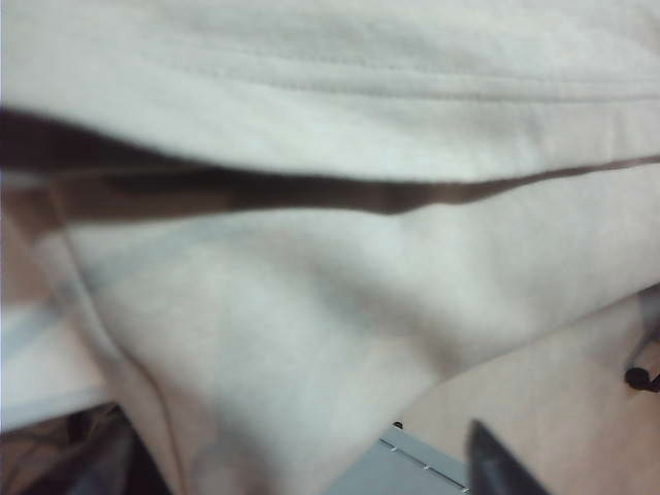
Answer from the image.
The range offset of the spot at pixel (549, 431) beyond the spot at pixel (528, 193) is 41.7 inches.
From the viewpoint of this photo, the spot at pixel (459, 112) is 4.1 inches away.
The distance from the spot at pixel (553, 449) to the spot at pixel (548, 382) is 7.4 inches.
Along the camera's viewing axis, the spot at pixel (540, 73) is 4.6 inches out.
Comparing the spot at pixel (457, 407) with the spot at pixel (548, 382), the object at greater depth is the spot at pixel (548, 382).
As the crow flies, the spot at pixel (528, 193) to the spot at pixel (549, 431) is 49.6 inches.
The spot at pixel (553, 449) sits 47.8 inches from the camera.
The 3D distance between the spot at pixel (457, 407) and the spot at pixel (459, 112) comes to 39.7 inches.
